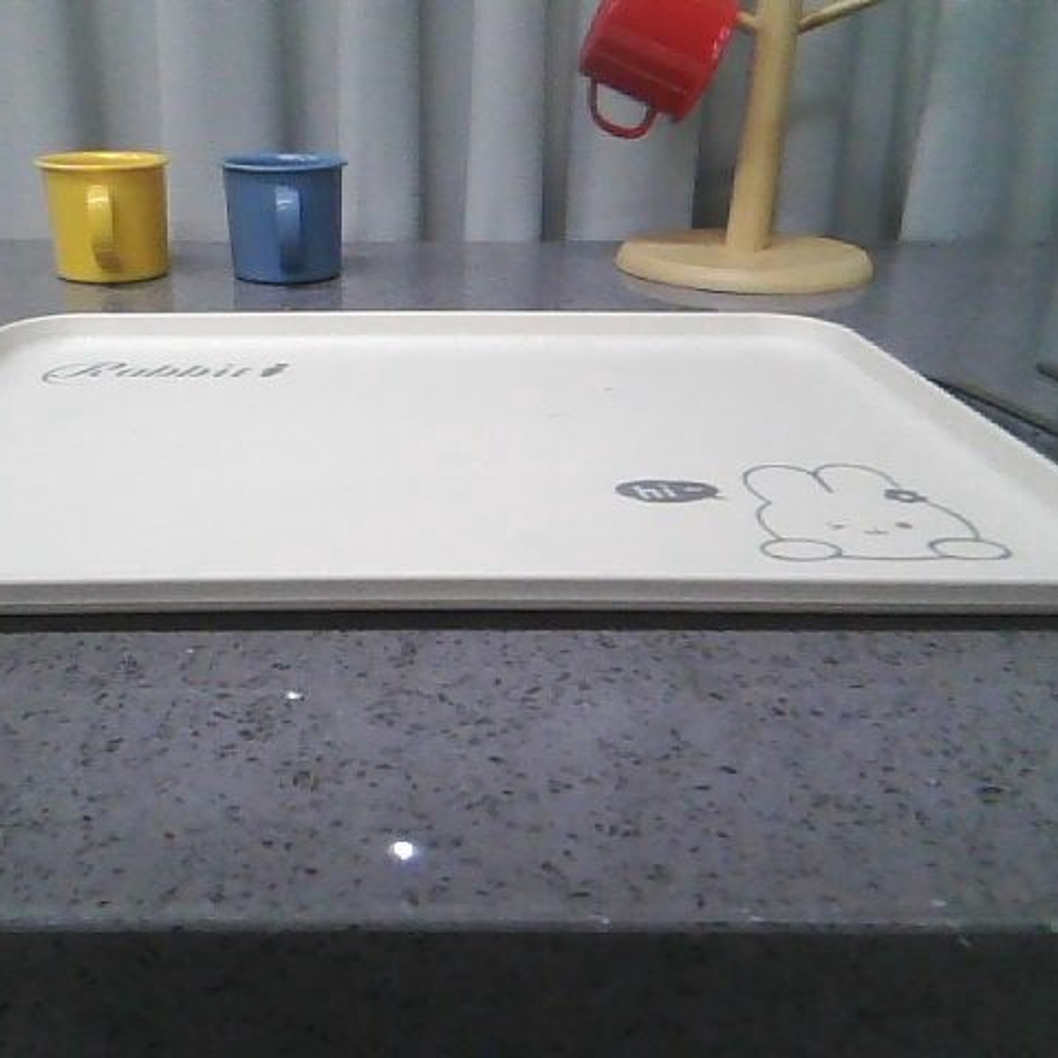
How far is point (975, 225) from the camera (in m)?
0.78
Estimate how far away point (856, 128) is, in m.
0.79
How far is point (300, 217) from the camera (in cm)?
61.6
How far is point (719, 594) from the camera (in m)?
0.26
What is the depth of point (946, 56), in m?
0.72
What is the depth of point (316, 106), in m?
0.80
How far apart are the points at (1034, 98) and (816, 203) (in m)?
0.20
